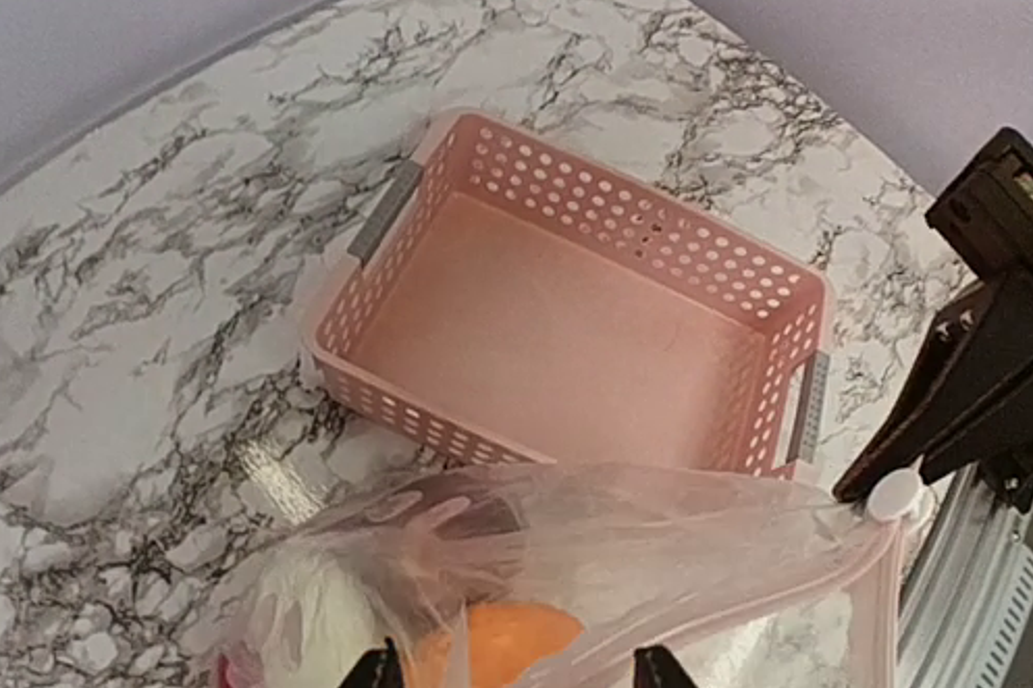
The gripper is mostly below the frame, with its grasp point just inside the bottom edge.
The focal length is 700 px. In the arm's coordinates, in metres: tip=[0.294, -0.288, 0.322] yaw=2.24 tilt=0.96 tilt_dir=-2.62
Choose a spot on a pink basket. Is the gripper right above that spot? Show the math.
Pink basket: at (526, 306)
Going straight down, the gripper lands at: (411, 680)
Offset right in the picture ≈ 0.071 m
Offset up in the picture ≈ 0.249 m
Picture right, in the arm's axes = (cos(yaw), sin(yaw)) = (cos(2.24), sin(2.24)) = (-0.620, 0.784)
Picture up, in the arm's axes = (-sin(yaw), cos(yaw)) = (-0.784, -0.620)
Move = offset right × picture right + offset up × picture up = 0.071 × (-0.620, 0.784) + 0.249 × (-0.784, -0.620) = (-0.239, -0.099) m
New position = tip + move = (0.294, -0.288) + (-0.239, -0.099) = (0.055, -0.387) m
Length of the move = √((-0.239)² + (-0.099)²) = 0.259 m
Lined up (within 0.02 m)? 0.259 ≥ 0.02, so no
